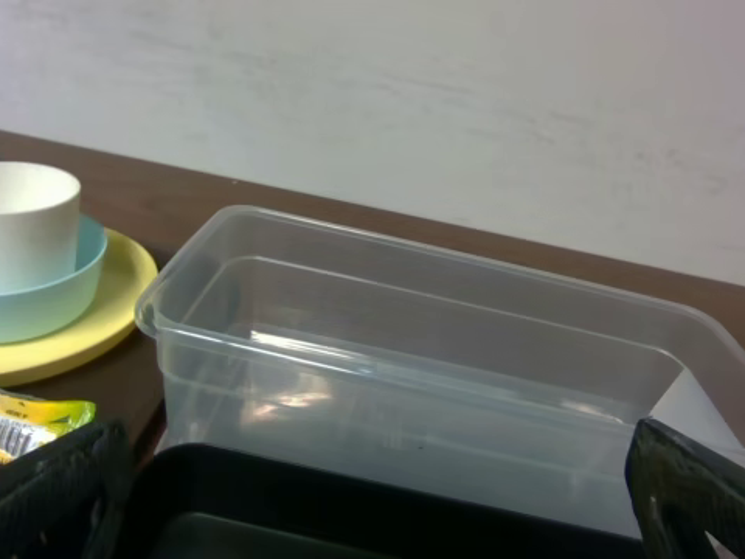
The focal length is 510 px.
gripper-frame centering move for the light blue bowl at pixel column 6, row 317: left 21.5 centimeters, down 7.1 centimeters
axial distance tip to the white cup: 19.8 centimeters
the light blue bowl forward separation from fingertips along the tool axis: 18.2 centimeters
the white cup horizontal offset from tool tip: left 20.0 centimeters
